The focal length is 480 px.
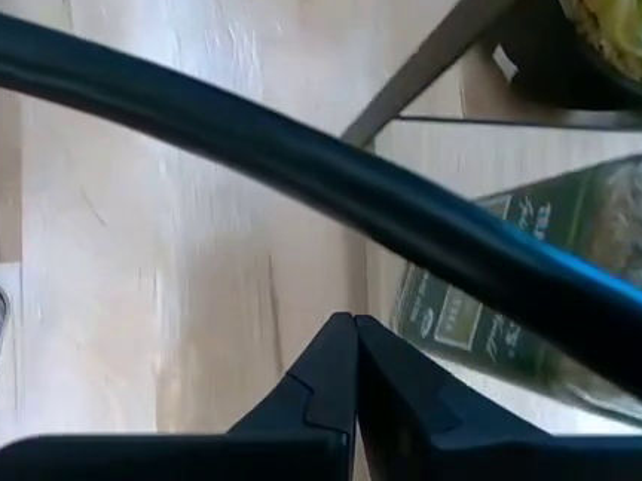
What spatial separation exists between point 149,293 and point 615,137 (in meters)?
0.177

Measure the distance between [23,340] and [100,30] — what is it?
117 millimetres

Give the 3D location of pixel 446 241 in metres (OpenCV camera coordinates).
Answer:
(0.011, 0.000, 0.044)

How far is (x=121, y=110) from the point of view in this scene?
0.045 m

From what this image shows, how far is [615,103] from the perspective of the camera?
0.174m

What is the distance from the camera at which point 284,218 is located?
18.9cm

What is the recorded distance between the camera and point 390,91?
13.0 centimetres

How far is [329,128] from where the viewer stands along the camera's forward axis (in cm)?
19.7

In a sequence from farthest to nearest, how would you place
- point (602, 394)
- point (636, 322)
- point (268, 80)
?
point (268, 80)
point (602, 394)
point (636, 322)

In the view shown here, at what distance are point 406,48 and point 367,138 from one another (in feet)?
0.260

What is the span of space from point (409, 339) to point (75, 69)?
0.109 metres

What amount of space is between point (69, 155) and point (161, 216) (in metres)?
0.039

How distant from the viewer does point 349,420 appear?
6.0 cm

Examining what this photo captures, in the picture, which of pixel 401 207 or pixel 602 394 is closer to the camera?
pixel 401 207

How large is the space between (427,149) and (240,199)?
2.87 inches

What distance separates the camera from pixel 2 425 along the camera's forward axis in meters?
0.160

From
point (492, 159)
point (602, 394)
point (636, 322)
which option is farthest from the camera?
point (492, 159)

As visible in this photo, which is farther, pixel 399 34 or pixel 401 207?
pixel 399 34

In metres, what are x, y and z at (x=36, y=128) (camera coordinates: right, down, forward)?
(-0.102, -0.040, 0.170)

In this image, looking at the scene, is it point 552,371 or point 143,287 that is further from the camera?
point 143,287

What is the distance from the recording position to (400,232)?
0.147ft

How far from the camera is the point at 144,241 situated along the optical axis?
0.577 ft

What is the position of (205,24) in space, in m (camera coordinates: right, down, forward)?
(-0.045, -0.084, 0.188)
